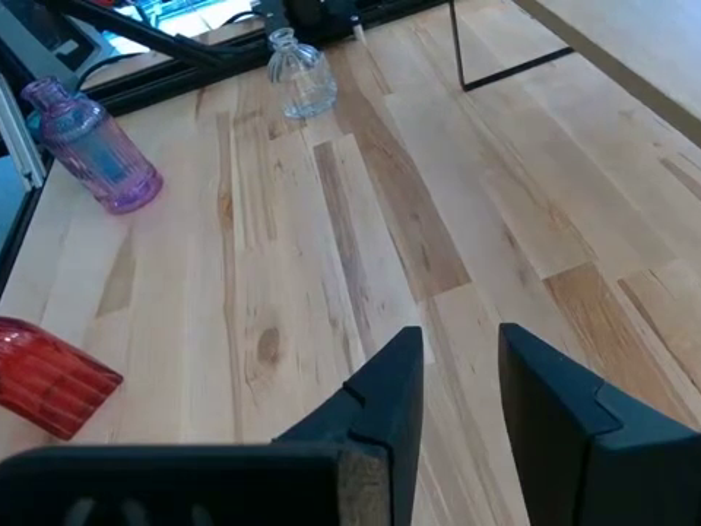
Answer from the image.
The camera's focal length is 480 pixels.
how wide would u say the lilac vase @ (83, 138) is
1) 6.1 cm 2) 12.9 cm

1

